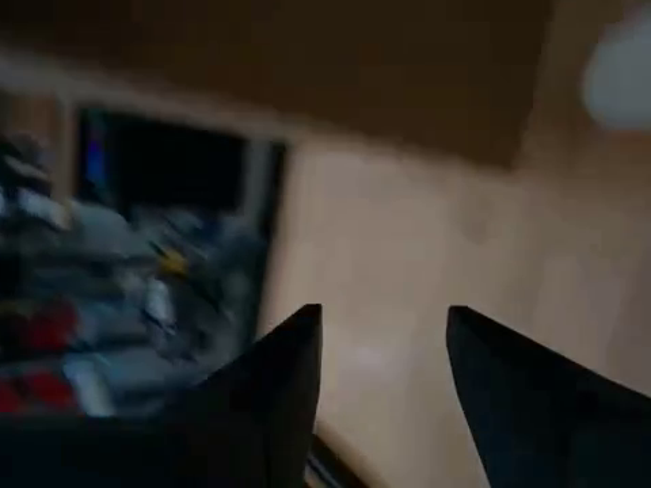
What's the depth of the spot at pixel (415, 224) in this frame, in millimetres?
Approx. 319 millimetres
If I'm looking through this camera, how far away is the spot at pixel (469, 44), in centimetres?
Approx. 20.9 centimetres
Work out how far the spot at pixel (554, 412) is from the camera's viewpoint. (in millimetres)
Approx. 60 millimetres
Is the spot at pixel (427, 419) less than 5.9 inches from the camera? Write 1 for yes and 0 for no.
0
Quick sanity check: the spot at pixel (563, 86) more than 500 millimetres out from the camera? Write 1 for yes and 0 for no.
0
